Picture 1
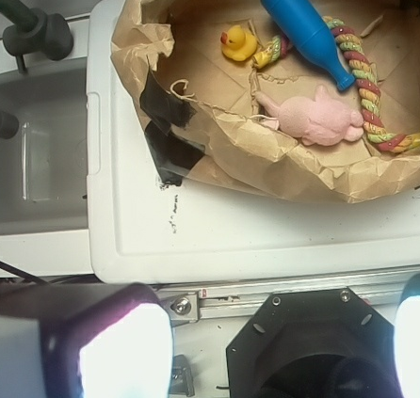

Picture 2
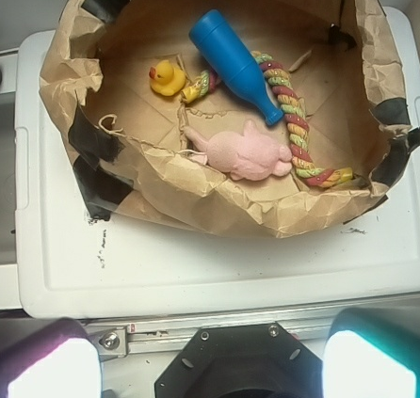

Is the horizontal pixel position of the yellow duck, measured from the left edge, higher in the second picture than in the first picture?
no
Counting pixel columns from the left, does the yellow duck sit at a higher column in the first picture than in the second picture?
yes
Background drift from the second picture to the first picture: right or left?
right
